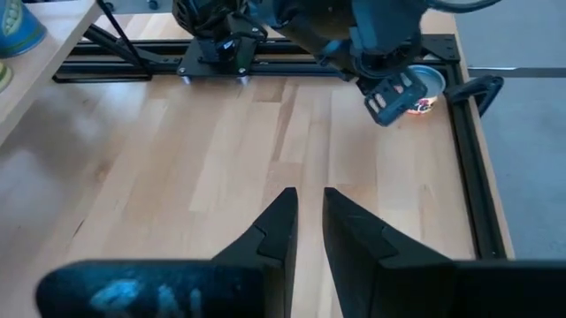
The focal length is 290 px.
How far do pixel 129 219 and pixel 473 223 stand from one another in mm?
415

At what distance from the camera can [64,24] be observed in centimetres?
37.1

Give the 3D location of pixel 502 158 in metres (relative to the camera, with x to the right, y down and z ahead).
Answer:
(0.965, 0.011, 1.249)

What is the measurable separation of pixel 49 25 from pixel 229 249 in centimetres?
47.0

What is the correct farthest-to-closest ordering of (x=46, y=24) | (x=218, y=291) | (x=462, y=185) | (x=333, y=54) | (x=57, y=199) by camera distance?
(x=57, y=199) → (x=46, y=24) → (x=462, y=185) → (x=333, y=54) → (x=218, y=291)

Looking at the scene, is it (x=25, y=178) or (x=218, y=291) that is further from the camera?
(x=25, y=178)

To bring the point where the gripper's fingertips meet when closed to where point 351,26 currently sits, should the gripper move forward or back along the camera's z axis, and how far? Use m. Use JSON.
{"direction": "forward", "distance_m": 0.091}

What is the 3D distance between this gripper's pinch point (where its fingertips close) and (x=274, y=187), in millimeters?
264

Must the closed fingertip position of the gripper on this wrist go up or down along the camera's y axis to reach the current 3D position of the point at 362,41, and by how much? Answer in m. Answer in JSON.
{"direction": "up", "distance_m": 0.100}

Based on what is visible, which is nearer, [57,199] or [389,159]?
[389,159]

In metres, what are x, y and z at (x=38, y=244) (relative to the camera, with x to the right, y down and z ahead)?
(-0.321, 0.116, 0.371)

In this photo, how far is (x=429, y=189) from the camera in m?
0.341

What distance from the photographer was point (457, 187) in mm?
337

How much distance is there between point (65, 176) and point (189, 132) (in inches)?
7.76

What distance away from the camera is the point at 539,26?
1683 mm

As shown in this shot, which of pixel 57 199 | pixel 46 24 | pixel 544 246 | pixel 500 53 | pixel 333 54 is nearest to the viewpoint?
pixel 333 54

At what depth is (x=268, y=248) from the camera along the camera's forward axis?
0.063 meters

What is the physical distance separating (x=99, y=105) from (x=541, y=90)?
1.885m

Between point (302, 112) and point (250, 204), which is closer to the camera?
point (250, 204)

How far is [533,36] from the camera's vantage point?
164.6cm

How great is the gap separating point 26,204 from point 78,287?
51.2 centimetres

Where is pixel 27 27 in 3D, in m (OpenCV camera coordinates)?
(-0.307, -0.154, 0.341)

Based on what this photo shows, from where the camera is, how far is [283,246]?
0.064 m

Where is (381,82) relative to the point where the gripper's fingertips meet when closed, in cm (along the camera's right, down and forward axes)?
(8.6, -9.1, 17.2)

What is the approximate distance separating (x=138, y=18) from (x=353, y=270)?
73.5 centimetres

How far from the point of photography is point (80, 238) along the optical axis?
0.367 meters

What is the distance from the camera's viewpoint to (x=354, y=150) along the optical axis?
1.263 feet
